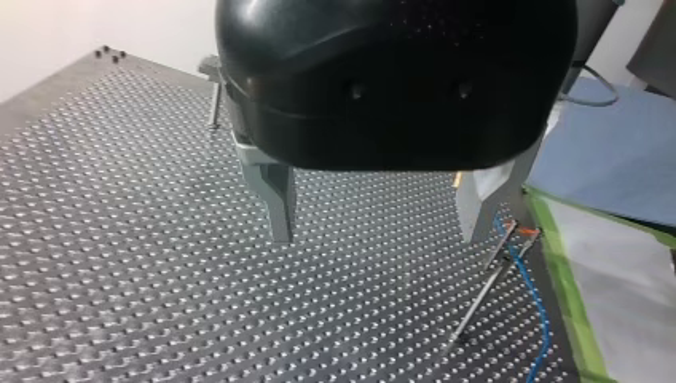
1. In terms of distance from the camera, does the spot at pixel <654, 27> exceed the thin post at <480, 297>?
Yep
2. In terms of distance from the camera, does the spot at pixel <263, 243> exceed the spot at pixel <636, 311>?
Nope
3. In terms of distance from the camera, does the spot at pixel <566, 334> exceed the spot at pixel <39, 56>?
Nope
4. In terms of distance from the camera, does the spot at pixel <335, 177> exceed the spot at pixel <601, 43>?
Nope
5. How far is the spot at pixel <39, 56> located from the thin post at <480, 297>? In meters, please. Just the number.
1.436
